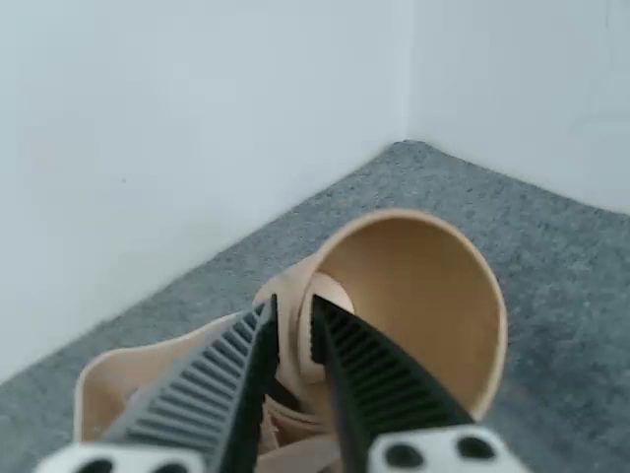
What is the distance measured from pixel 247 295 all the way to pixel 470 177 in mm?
332

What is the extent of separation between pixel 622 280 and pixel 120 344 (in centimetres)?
48.0

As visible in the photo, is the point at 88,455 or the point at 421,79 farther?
the point at 421,79

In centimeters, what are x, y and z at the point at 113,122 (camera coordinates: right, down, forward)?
(-16.2, -9.3, 36.4)

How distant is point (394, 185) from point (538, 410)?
318 millimetres

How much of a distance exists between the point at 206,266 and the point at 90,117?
191 millimetres

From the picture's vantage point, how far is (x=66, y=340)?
0.413 meters

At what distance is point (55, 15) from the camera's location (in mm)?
304

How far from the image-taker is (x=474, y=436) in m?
0.076

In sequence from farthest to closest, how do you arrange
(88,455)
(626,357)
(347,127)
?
(347,127) → (626,357) → (88,455)

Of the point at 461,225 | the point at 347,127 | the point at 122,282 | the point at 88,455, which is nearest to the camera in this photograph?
the point at 88,455

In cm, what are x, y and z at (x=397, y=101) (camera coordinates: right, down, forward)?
(11.8, -18.9, 62.4)

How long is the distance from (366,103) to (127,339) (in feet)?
1.306

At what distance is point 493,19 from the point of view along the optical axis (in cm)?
50.1

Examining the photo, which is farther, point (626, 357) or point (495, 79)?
point (495, 79)

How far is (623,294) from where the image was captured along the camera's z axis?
0.420 m

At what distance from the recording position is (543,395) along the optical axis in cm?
34.7

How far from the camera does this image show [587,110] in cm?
47.9

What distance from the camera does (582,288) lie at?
42.8cm

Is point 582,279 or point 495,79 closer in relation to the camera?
point 582,279

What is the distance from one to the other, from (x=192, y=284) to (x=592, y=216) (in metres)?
0.451

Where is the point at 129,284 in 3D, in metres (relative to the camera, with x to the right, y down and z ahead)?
(-0.181, 0.046, 0.440)

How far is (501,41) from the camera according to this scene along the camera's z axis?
507mm
